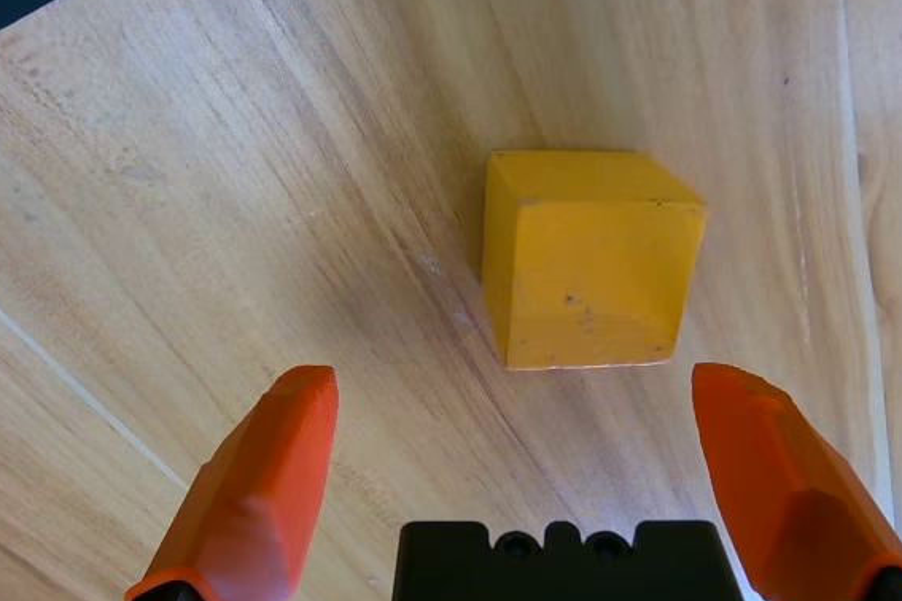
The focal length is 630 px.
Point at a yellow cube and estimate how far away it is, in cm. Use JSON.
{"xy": [592, 234], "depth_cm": 12.6}
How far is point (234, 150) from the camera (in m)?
0.143
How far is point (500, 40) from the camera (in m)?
0.140
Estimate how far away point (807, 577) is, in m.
0.104
